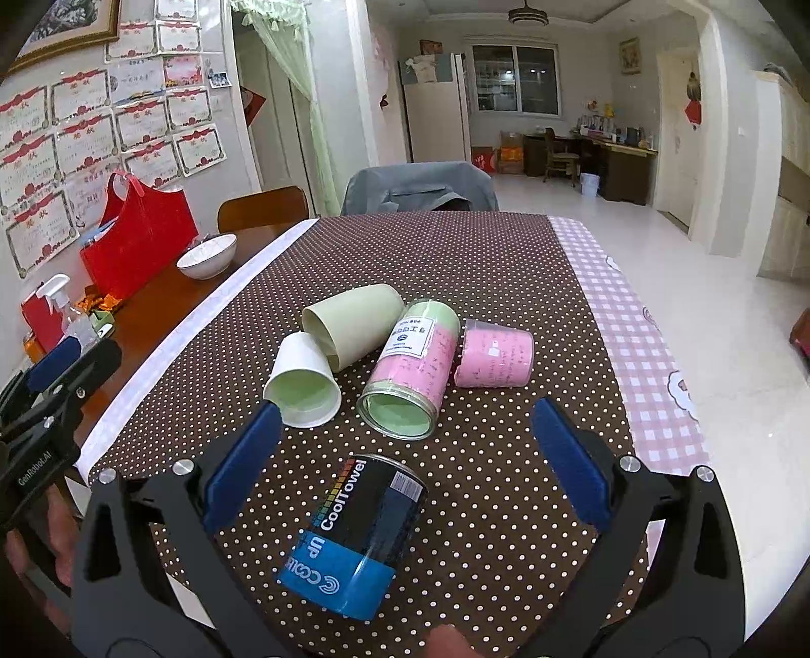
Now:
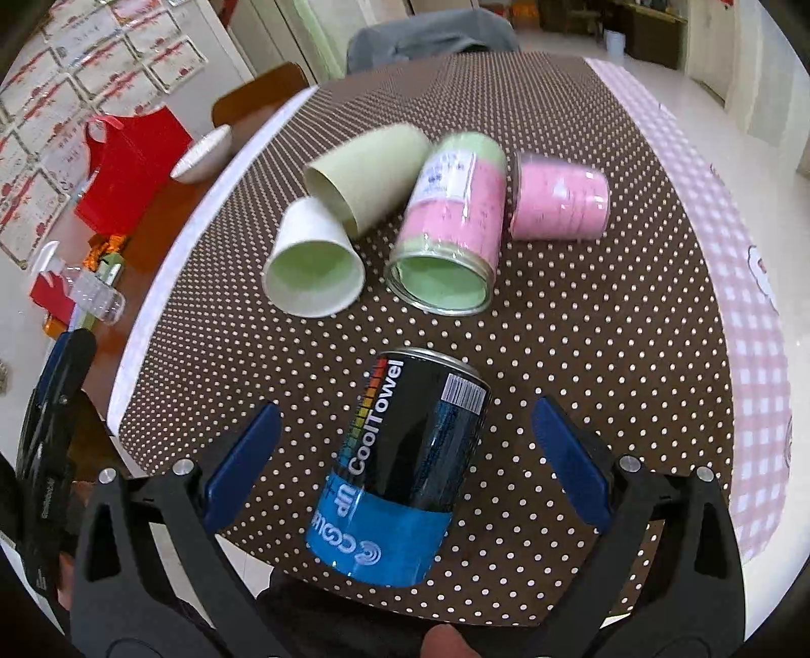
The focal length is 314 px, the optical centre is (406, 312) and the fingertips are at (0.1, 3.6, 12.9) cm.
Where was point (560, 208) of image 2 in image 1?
[492, 365]
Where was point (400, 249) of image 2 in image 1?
[370, 388]
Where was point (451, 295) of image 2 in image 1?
[405, 425]
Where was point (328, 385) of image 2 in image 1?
[302, 479]
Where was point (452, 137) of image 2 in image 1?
[420, 302]
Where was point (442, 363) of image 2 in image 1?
[394, 465]
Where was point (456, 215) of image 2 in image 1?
[413, 367]
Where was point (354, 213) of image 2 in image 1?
[337, 351]
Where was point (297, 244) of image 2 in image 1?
[291, 370]
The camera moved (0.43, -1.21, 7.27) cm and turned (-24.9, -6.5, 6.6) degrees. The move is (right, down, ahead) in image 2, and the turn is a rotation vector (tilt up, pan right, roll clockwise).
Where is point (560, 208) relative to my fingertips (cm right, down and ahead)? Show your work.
In image 1: (492, 365)
Lens distortion: too large to triangulate
Depth: about 18.1 cm
Right of the camera: about 10.1 cm
Down from the camera: about -6.9 cm
From the fingertips = (right, down, depth) - fingertips = (10.1, -6.9, 18.1) - (0.1, 3.6, 12.9) = (10.0, -10.5, 5.2) cm
Between the fingers? no
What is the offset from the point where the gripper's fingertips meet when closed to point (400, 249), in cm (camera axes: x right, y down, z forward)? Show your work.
In image 1: (370, 388)
Lens distortion: small
Corrected for the turn = (370, 388) rotated by (24.9, 6.5, -6.6) degrees = (407, 251)
Shift in x = 407 - 400 = 7 px, too small to triangulate
Depth: about 18.1 cm
Right of the camera = (x - centre x) * depth / focal length = (400 - 406) * 18.1 / 314 = -0.3 cm
Down from the camera = (y - centre y) * depth / focal length = (249 - 312) * 18.1 / 314 = -3.6 cm
From the fingertips = (right, down, depth) - fingertips = (-0.3, -3.6, 18.1) - (0.1, 3.6, 12.9) = (-0.4, -7.2, 5.2) cm
Between the fingers? no
